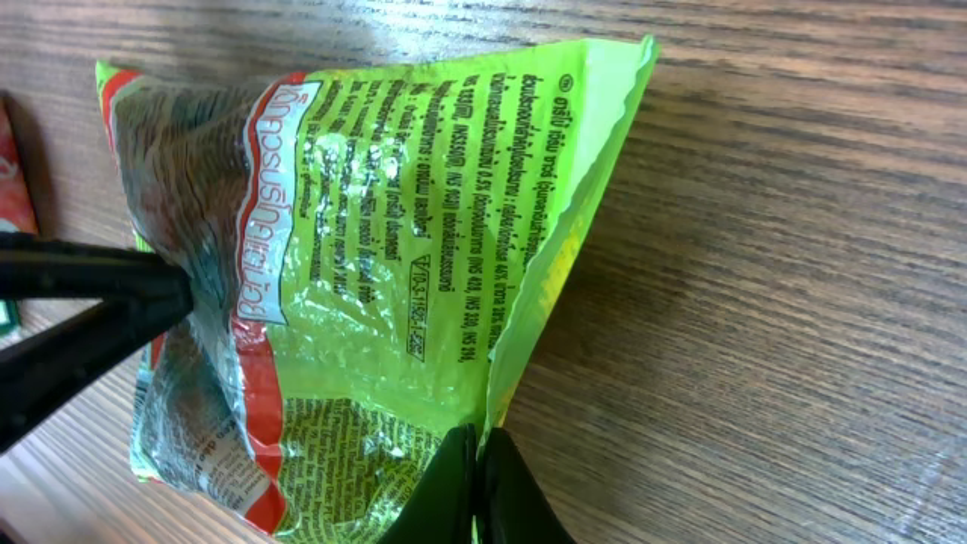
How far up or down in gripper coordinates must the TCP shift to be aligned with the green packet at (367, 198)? up by 4.7 centimetres
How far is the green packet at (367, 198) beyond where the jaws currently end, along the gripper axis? 1.2 centimetres
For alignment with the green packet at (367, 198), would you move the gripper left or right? left
